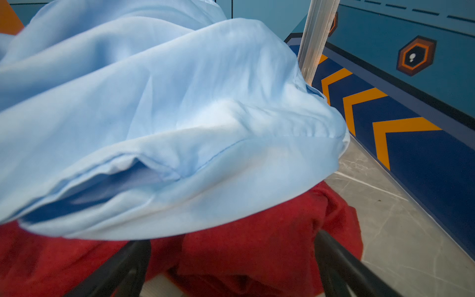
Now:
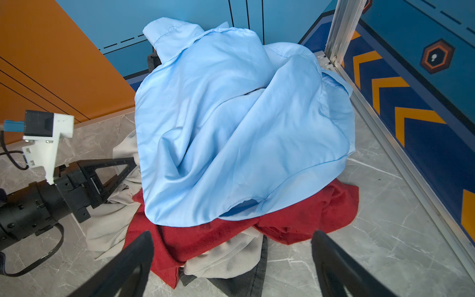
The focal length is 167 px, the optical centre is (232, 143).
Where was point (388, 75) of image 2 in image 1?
[361, 89]
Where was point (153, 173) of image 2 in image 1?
out of view
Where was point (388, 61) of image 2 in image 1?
[360, 75]
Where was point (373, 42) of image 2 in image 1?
[342, 60]
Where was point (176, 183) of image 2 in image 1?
out of view
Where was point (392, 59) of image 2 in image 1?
[364, 71]
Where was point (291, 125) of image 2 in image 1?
[258, 91]
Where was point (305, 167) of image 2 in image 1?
[282, 136]
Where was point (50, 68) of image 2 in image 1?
out of view
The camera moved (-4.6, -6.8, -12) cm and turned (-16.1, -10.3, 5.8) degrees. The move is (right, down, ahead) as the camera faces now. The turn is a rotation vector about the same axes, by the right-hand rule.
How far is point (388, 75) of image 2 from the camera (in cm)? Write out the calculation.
In image 1: (361, 89)
Lens distortion: small
Without the rotation = (361, 89) rotated by (16.1, 10.3, -5.8) degrees = (438, -10)
Shift in y = -10 - 75 = -85 px
Pixels from centre = -10 - 143 = -153 px
Depth = (focal length * move down - pixels from centre * move ahead) / shift = (167 * (-6.8) - (-153) * (-12)) / (-85) = (-1135.6 - 1836) / (-85) = -2971.6 / (-85) = 35.0 cm
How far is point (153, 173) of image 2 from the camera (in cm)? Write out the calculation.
In image 1: out of view, so can't triangulate
Estimated depth ~ 20.7 cm
